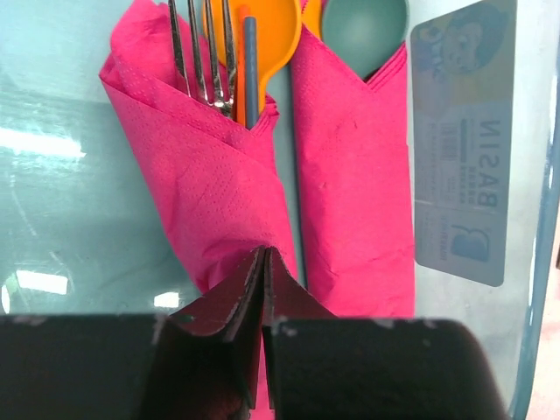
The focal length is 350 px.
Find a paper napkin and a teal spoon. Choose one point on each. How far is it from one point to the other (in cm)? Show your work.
Paper napkin: pixel (210, 166), depth: about 14.0 cm
Teal spoon: pixel (364, 31), depth: about 16.0 cm
Offset in the image plane: about 9.5 cm
Depth offset = 16.0 - 14.0 = 2.0 cm
Straight-line distance = sqrt(offset in the image plane^2 + depth offset^2) = sqrt(9.5^2 + 2.0^2) = 9.7 cm
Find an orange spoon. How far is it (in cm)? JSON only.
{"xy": [267, 35], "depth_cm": 14.6}
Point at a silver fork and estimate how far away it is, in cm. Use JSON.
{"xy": [213, 65], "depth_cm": 14.4}
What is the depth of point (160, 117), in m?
0.133
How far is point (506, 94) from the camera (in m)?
0.140
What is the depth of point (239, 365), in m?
0.072
